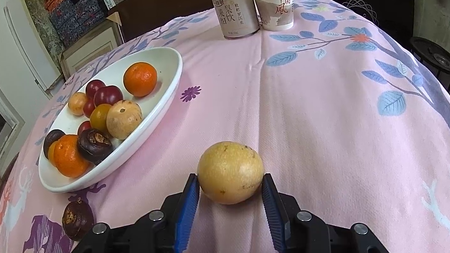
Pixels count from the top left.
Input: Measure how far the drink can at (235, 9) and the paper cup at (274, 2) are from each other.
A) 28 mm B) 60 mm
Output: B)
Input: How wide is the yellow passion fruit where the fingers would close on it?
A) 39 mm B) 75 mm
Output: A)
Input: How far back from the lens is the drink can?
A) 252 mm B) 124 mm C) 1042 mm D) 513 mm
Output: A)
